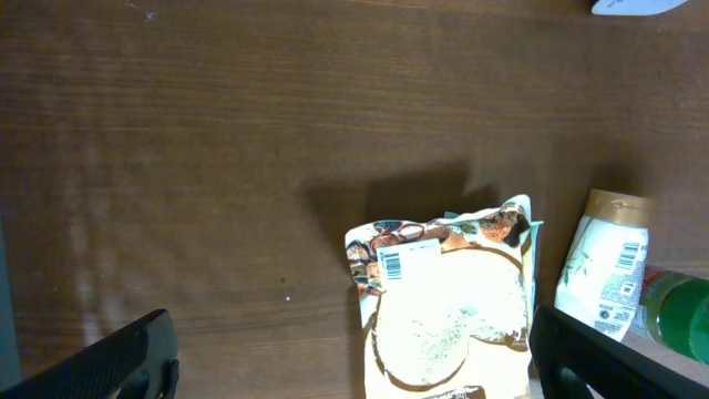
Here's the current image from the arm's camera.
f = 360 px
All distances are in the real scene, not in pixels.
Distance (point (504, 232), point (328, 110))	0.173 metres
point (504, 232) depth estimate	0.285 metres
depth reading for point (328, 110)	0.298 metres
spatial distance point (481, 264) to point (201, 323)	0.231 metres
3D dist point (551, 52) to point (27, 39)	0.423 metres
